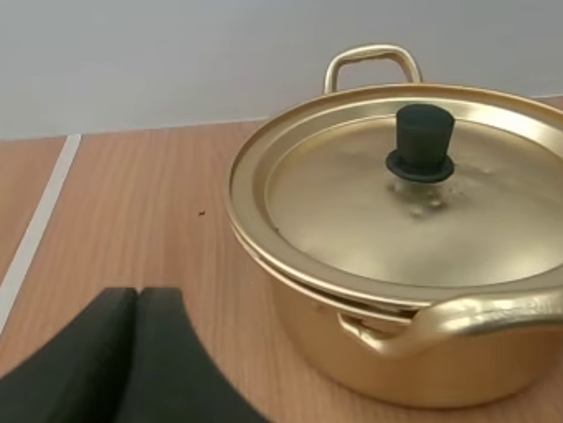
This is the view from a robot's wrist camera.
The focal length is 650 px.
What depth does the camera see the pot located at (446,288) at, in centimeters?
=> 22.6 centimeters
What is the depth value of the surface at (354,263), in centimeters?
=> 24.3 centimeters
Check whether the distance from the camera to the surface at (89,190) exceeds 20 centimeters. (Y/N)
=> Y
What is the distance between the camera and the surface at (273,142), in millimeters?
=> 316 millimeters
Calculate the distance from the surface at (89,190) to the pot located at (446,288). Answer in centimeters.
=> 27.1 centimeters
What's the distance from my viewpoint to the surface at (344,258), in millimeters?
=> 246 millimeters
